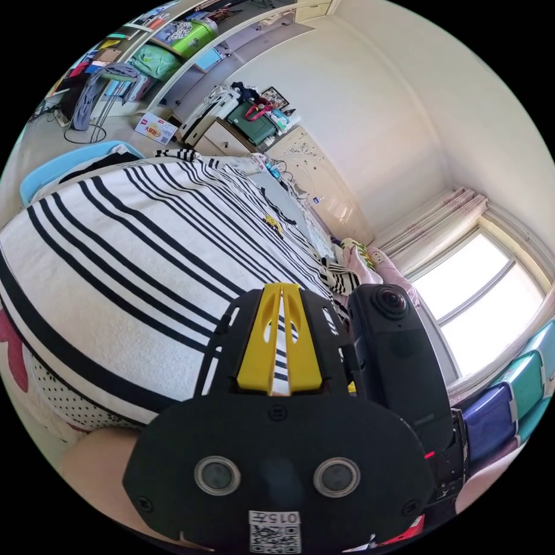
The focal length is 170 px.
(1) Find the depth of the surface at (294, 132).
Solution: 151.3 centimeters
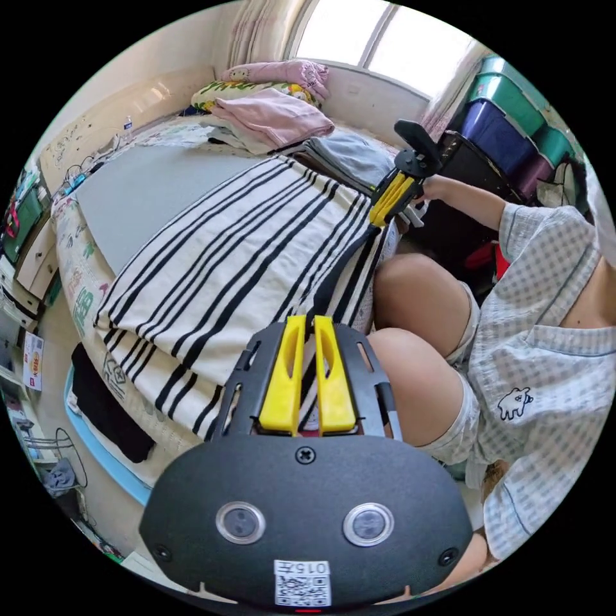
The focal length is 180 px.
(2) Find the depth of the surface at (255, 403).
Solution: 6.5 centimeters
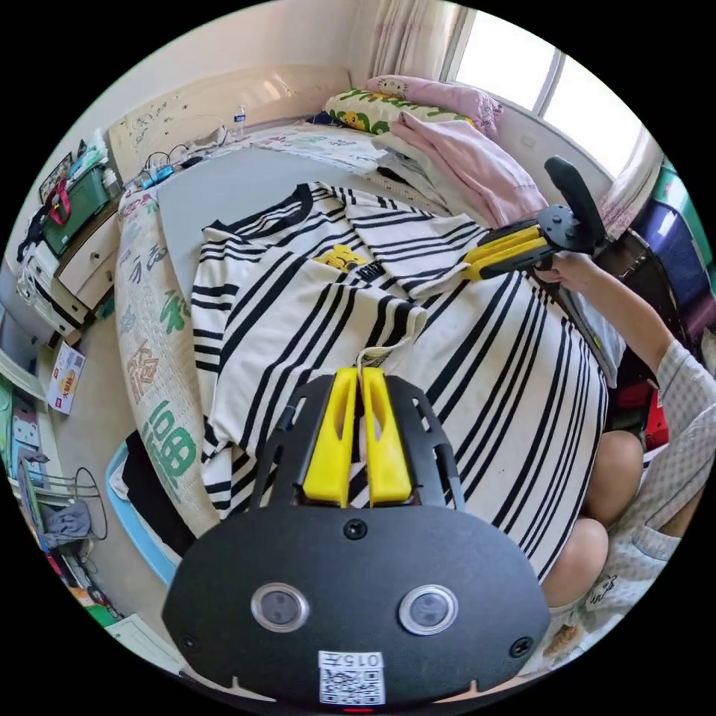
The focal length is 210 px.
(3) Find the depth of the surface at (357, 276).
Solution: 22.8 centimeters
